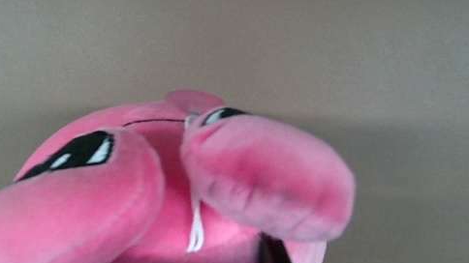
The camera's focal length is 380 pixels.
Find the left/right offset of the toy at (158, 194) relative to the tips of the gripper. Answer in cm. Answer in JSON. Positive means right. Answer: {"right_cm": -0.7}
